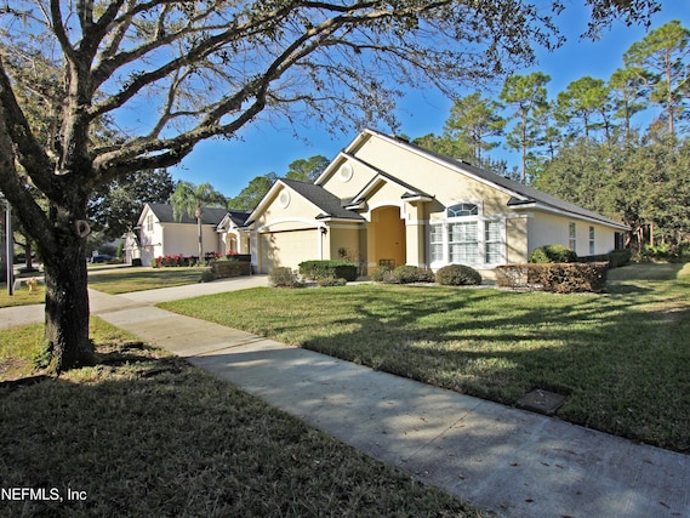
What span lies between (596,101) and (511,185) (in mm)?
29827

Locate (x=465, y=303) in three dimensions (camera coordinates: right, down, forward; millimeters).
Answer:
(3155, 1185, 9951)

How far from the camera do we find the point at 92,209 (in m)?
39.8

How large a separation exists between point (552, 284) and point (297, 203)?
1211cm

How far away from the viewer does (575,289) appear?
11418mm

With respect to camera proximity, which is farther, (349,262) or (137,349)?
(349,262)

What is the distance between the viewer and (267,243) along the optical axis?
21.6m

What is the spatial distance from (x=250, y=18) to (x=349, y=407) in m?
5.96

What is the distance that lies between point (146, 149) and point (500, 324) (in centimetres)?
685

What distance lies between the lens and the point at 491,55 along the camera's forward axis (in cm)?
660

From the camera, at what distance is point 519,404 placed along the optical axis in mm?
3884

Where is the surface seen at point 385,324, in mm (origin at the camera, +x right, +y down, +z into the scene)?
(816, 1344, 7720)

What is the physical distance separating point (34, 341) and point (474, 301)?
9.90m

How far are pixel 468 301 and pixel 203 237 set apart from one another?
3445 cm

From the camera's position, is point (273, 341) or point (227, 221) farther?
point (227, 221)

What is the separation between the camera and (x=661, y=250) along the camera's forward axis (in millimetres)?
27662

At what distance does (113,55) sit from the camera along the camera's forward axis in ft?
20.8

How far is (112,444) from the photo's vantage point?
3.20 m

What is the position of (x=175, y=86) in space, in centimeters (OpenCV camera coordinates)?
(-351, -355, 774)

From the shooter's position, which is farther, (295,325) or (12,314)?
(12,314)

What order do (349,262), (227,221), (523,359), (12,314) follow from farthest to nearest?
(227,221)
(349,262)
(12,314)
(523,359)

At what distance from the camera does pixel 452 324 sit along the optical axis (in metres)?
7.50

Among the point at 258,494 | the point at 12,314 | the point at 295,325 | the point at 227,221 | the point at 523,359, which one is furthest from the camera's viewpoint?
the point at 227,221
